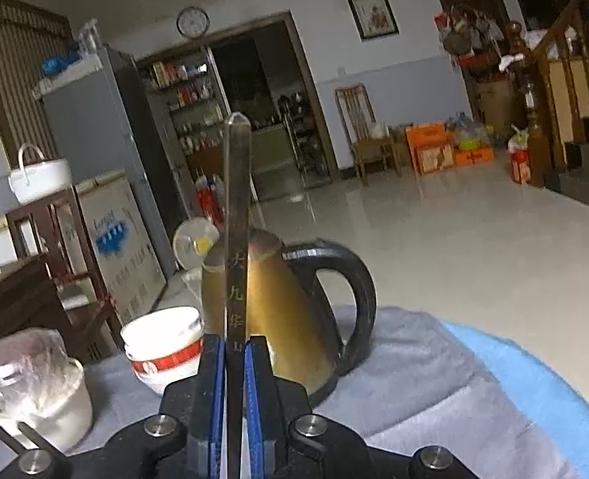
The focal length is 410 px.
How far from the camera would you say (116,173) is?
235.0cm

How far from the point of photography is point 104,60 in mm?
2469

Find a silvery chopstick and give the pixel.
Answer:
[237, 236]

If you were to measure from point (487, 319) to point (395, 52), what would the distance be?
12.267 ft

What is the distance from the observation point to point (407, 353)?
1.693 feet

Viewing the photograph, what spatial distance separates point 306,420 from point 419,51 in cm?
499.9

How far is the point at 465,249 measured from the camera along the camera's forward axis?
2.129 meters

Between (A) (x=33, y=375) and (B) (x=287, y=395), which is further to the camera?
(A) (x=33, y=375)

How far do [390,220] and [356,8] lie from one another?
275.7cm

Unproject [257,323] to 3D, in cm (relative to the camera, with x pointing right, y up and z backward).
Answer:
(-3.8, -9.0, -42.7)

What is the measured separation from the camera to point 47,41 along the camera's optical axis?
2.800m

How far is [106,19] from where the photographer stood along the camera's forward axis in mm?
3804

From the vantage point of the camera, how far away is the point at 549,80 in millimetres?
2340

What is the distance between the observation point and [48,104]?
2534 mm

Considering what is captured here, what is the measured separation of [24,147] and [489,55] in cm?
493.0

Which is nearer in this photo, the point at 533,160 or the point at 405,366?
the point at 405,366

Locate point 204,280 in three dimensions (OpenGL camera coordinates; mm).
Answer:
(-103, -47, -457)

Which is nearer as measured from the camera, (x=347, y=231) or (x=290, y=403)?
(x=290, y=403)
